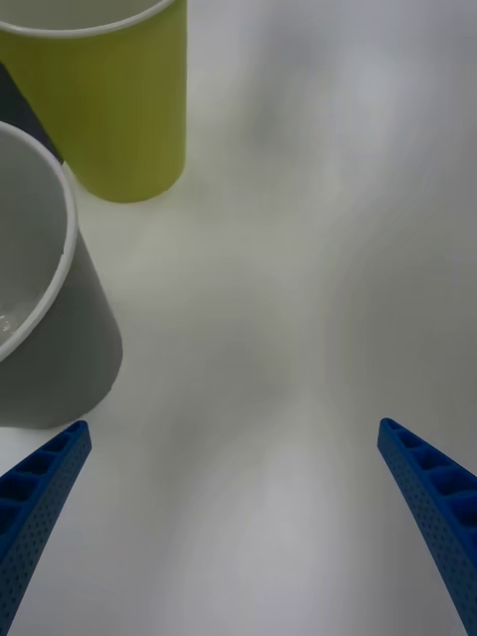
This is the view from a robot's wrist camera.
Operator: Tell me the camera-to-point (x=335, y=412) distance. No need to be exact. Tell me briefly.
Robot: 42 centimeters.
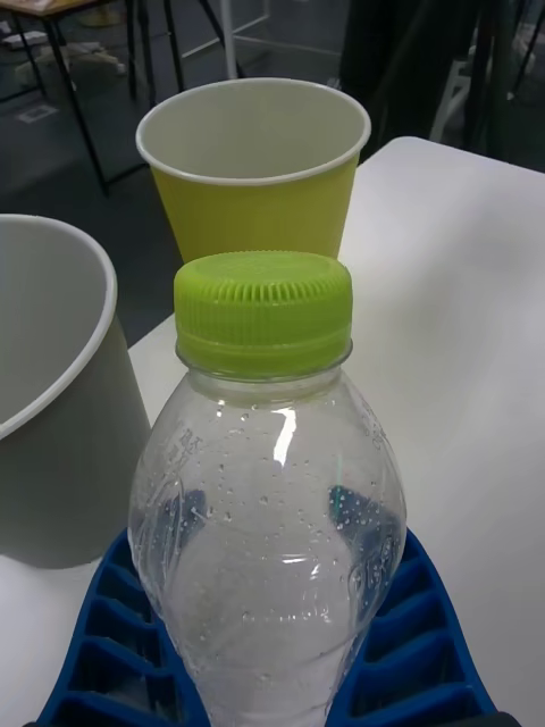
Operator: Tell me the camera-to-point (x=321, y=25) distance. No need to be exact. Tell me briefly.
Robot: 328 centimeters.
